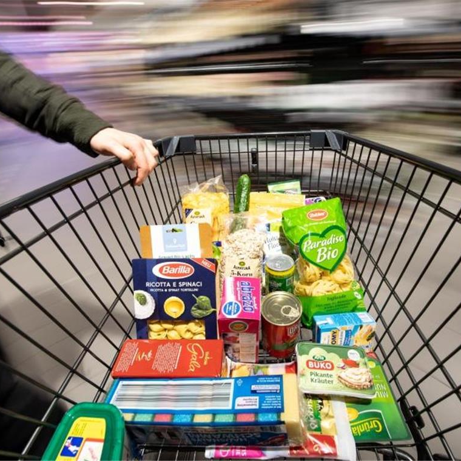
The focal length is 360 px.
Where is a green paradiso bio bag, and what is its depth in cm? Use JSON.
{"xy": [322, 255], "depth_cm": 69.5}
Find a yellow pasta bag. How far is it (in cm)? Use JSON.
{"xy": [206, 204], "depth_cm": 89.2}
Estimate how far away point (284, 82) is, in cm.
109.3
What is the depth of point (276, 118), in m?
1.160
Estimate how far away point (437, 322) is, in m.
0.892
